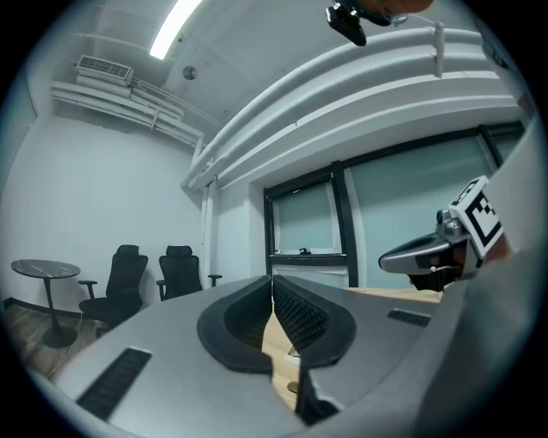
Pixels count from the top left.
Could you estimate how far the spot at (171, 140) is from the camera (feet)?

5 ft

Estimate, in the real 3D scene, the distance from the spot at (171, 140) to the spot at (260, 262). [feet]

8 ft

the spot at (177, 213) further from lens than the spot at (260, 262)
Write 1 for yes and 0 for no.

1

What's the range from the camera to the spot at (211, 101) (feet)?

5 ft

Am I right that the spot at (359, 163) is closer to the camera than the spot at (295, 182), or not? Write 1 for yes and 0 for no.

1

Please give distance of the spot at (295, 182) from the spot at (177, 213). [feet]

6 ft

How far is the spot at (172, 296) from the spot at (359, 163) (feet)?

8 ft

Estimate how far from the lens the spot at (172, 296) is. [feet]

4 ft

